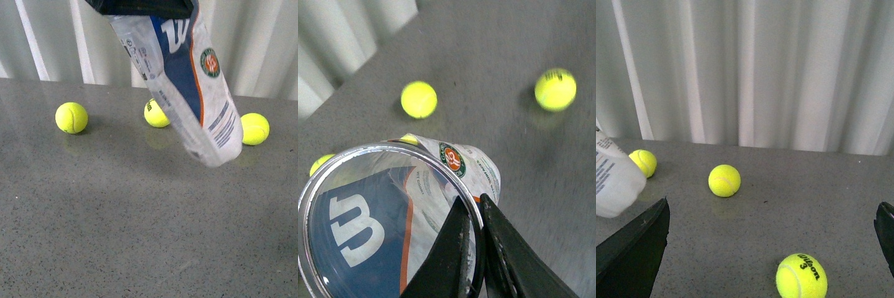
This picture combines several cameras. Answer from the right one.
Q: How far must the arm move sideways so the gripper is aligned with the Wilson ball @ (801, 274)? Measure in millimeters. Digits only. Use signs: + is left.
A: -56
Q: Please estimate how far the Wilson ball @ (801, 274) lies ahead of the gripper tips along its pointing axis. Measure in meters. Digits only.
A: 0.109
